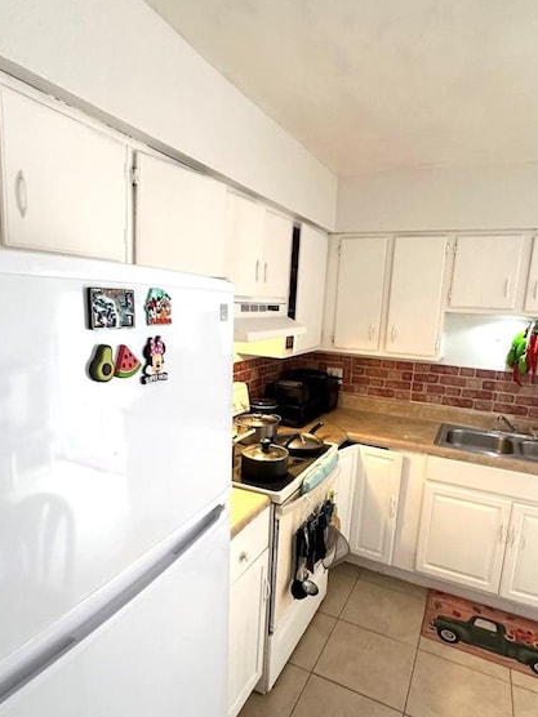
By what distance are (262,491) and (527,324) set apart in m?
1.95

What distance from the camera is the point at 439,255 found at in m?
2.60

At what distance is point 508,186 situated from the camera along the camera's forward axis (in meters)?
2.41

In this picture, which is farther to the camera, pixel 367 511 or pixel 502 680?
pixel 367 511

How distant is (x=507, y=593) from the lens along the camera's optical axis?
2321 millimetres

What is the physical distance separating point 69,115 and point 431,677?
2.54 meters

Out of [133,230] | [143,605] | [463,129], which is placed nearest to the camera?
[143,605]

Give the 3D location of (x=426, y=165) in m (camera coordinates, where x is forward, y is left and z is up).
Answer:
(2.52, -0.88, 1.08)

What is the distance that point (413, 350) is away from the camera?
2704 mm

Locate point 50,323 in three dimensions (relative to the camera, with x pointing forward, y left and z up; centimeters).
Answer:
(57, 29, 5)

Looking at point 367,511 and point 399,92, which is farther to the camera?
point 367,511

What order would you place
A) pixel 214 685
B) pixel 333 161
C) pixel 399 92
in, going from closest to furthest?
1. pixel 214 685
2. pixel 399 92
3. pixel 333 161

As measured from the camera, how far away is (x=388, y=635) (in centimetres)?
217

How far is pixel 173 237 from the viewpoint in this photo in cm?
144

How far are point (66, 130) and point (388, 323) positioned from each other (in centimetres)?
213

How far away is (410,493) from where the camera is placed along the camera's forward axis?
98.3 inches

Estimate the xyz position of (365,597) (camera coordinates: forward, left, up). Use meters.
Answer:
(2.45, -0.55, -1.38)

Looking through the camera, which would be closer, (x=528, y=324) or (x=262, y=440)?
(x=262, y=440)

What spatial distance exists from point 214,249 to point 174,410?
962mm

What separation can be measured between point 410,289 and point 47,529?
249cm

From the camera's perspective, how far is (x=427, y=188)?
2581 mm

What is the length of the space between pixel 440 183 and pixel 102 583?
262cm

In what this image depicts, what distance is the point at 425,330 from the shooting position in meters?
2.67
